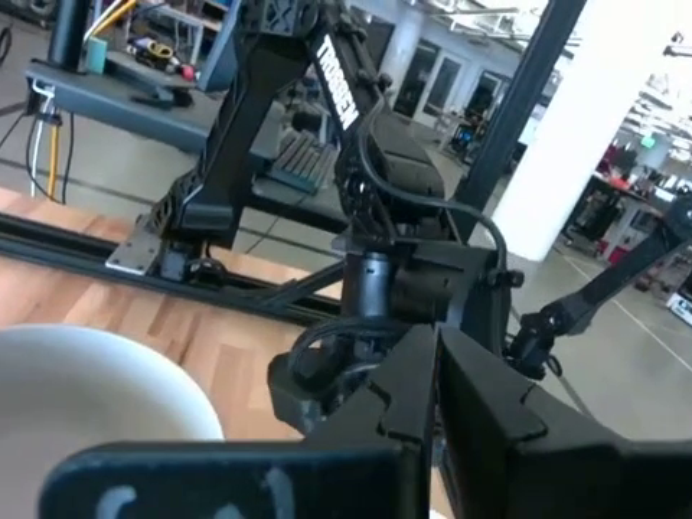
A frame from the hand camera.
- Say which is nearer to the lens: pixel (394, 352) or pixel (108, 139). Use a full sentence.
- Between pixel (394, 352) and pixel (108, 139), the one that comes first in depth is pixel (394, 352).
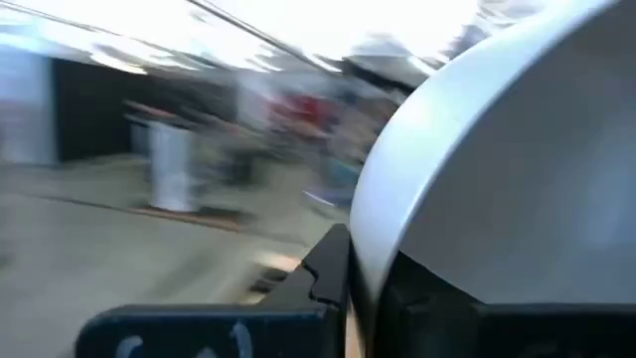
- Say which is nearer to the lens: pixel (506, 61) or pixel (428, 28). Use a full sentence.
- Between pixel (506, 61) and pixel (428, 28), the one that comes first in depth is pixel (506, 61).
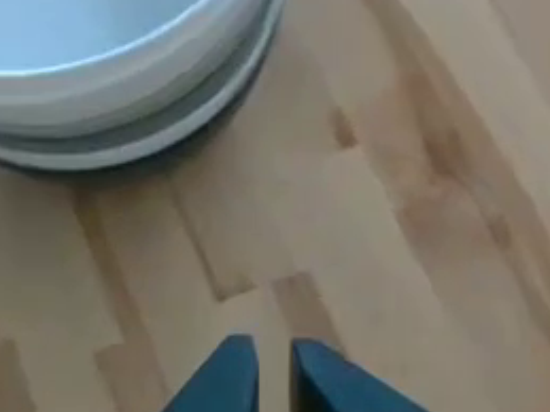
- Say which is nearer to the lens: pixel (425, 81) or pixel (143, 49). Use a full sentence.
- Between pixel (425, 81) and pixel (143, 49), the one that comes first in depth is pixel (143, 49).
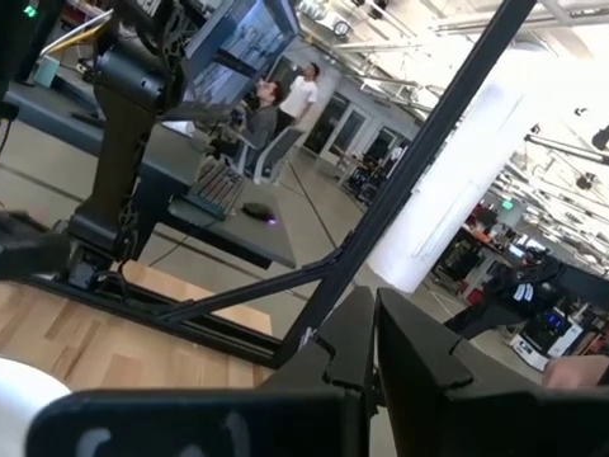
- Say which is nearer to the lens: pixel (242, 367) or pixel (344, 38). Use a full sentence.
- Between pixel (242, 367) and pixel (344, 38), the one that comes first in depth is pixel (242, 367).
